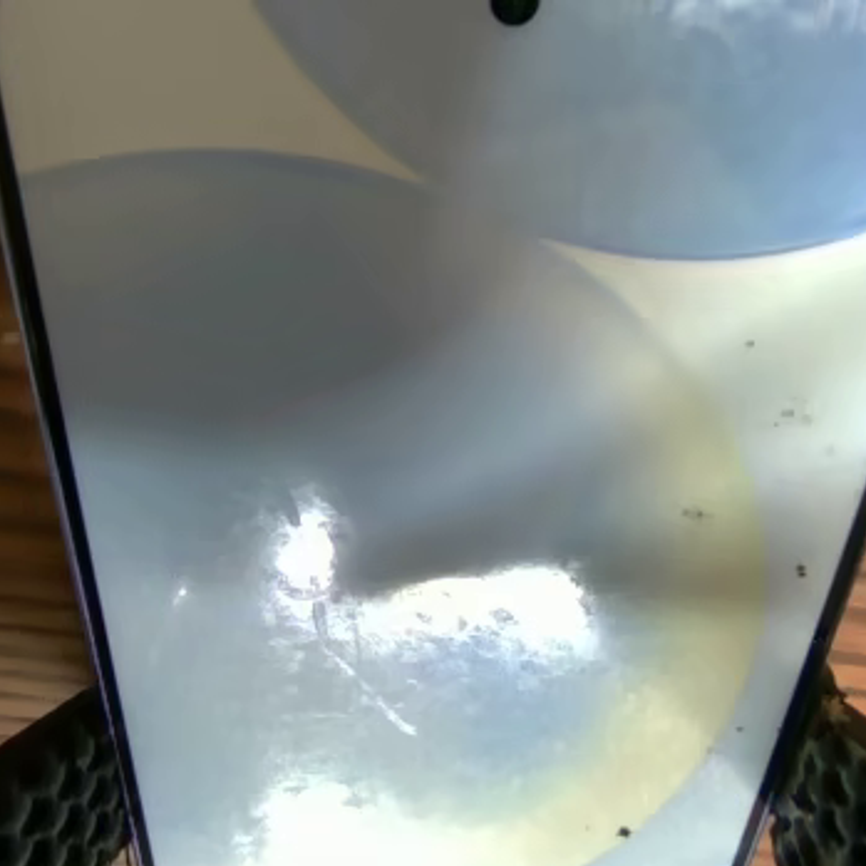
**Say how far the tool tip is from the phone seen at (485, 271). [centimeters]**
The gap is 6 centimeters.

